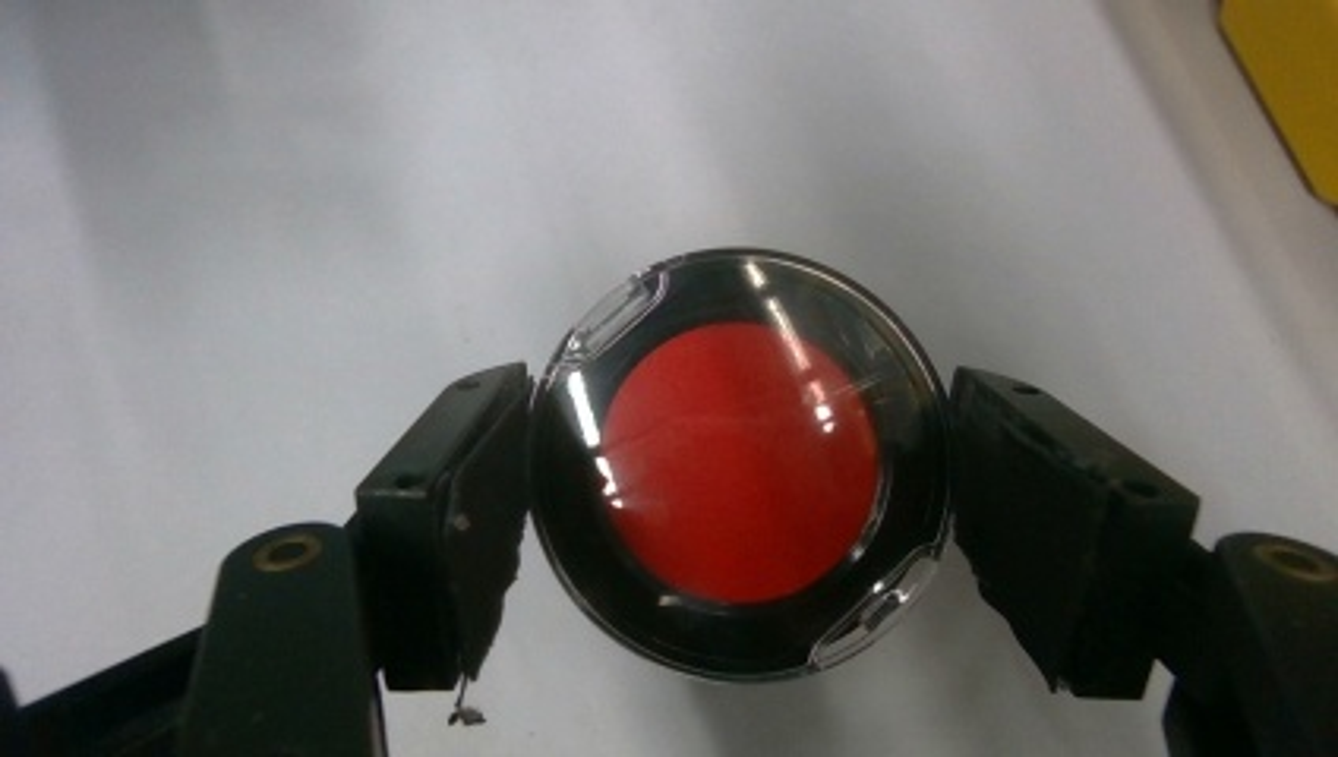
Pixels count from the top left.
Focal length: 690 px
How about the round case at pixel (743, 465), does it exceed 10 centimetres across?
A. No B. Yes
A
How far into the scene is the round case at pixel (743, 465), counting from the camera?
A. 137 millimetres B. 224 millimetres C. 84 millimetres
C
